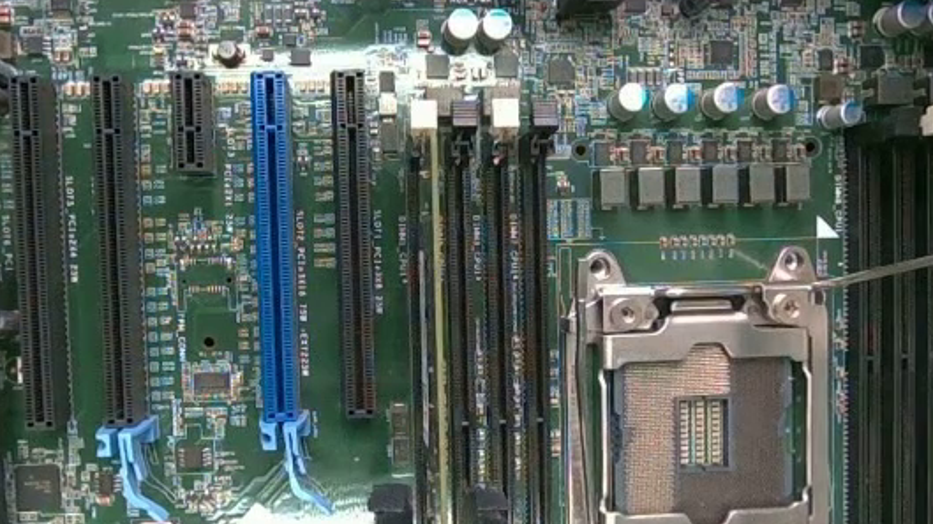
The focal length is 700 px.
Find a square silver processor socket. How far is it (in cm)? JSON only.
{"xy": [706, 415], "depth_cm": 19.3}
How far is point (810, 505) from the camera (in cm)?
19.5
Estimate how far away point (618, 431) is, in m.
0.19
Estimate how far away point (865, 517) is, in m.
0.20
